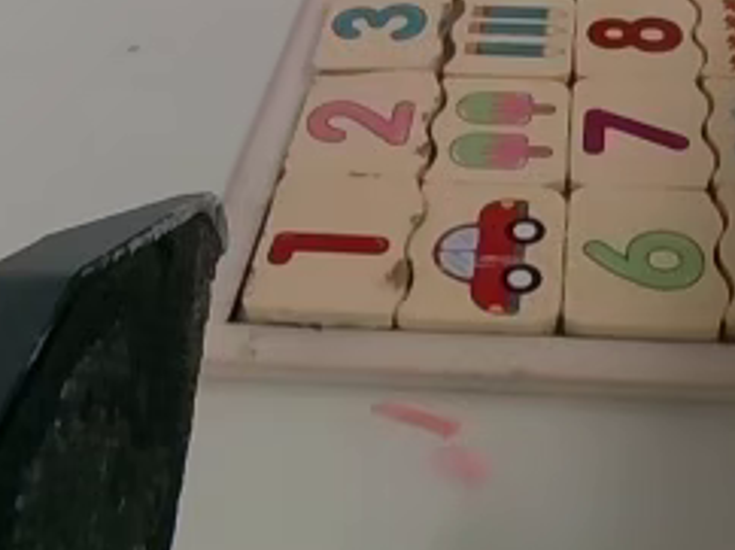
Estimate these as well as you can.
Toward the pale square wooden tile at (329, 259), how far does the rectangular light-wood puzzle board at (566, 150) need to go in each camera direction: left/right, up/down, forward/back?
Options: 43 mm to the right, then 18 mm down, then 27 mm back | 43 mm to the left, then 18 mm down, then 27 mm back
43 mm to the left, then 18 mm down, then 27 mm back
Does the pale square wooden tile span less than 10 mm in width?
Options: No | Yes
No
